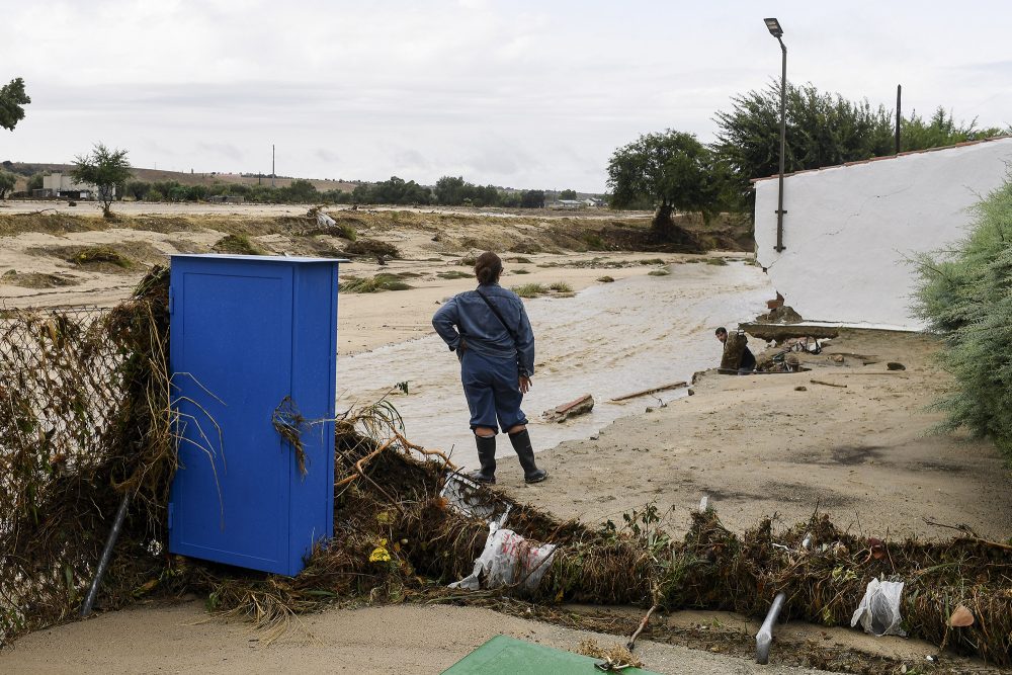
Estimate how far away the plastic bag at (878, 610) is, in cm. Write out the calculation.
Endpoints: (878, 578), (878, 635)
Real size ≈ 28.0 cm
Size in pixels = 635 − 578 = 57 px
Focal length ≈ 1020 px
Depth = focal length × real size / size in pixels = 1020 × 28.0 / 57 = 501.1 cm
